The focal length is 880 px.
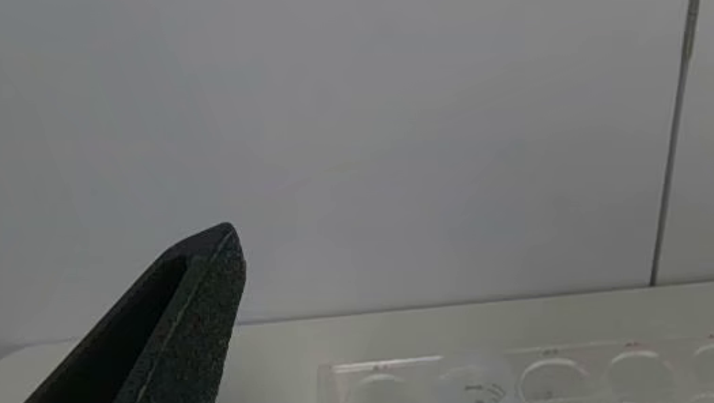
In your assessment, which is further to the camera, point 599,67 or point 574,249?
point 574,249

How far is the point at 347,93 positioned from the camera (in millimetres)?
411

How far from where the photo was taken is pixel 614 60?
1.298 feet

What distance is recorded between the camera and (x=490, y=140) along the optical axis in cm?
42.6

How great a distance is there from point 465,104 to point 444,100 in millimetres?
10

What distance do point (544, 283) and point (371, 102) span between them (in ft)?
0.510

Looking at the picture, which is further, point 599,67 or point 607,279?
point 607,279

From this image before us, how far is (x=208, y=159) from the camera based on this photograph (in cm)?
43.8

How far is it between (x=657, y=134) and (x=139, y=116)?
244mm

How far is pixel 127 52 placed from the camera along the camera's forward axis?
1.318 feet

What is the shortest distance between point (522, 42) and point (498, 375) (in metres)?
0.153

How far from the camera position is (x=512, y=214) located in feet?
1.498

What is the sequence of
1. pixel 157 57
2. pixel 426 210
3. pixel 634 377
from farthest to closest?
1. pixel 426 210
2. pixel 157 57
3. pixel 634 377

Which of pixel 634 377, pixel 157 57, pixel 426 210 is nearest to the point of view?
pixel 634 377

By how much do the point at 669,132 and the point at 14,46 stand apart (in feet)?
0.971

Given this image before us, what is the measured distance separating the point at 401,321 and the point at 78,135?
19.1 cm

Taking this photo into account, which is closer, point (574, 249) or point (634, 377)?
point (634, 377)

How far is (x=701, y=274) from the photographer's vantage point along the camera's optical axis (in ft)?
1.592

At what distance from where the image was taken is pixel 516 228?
0.464m

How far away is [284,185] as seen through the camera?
1.467 ft

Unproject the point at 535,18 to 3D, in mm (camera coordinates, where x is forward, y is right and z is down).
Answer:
(383, 79, -80)

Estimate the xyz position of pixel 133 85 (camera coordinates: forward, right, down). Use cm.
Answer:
(41.2, -9.4, -5.0)

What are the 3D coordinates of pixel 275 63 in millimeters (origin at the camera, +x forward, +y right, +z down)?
(402, -33, -59)
